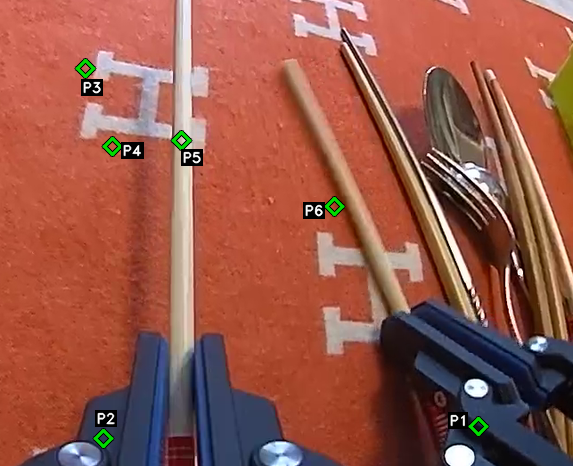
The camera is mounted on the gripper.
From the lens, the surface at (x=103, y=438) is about 8.5 centimetres away.
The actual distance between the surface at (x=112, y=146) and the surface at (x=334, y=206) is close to 8.5 centimetres.
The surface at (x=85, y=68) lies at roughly 19.4 centimetres from the camera.
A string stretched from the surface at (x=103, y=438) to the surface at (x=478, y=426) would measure 8.9 centimetres.
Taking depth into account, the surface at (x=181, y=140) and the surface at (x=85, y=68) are 6.8 centimetres apart.
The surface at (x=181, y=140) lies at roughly 15.9 centimetres from the camera.
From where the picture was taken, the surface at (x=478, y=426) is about 12.5 centimetres away.
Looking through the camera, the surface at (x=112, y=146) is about 18.3 centimetres away.
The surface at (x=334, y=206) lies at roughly 20.8 centimetres from the camera.
